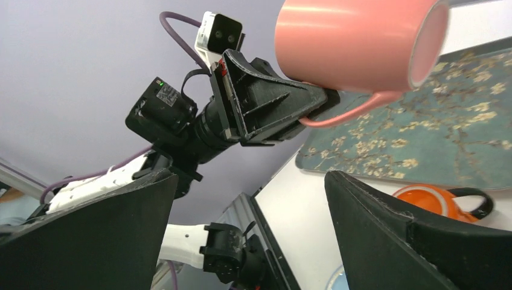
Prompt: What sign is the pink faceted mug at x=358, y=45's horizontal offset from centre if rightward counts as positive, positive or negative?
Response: Positive.

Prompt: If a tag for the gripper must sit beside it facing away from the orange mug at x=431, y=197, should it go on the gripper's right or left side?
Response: Left.

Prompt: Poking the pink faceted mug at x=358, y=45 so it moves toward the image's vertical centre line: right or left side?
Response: Right.

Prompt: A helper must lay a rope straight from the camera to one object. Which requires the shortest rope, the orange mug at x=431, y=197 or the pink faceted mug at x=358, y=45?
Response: The pink faceted mug.

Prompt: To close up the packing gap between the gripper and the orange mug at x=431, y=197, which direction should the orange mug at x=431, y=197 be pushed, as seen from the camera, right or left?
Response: Left.

